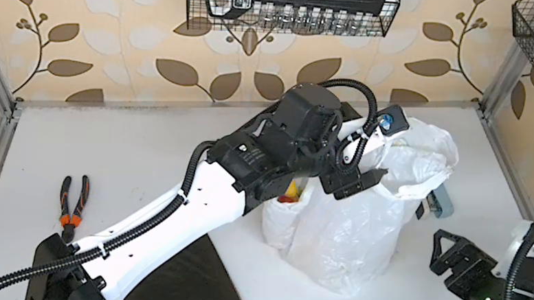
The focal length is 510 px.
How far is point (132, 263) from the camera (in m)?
0.483
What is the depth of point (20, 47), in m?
1.142
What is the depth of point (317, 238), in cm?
87.7
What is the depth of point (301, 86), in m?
0.570
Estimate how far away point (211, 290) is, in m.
0.917
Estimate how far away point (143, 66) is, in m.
1.188
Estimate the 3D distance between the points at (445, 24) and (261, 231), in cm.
61.5
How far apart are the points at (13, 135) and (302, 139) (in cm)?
84.0
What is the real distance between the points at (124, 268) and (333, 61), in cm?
84.5
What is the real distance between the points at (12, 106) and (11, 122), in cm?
5.4
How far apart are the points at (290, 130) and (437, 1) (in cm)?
66.6
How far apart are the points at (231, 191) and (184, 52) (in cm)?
67.4
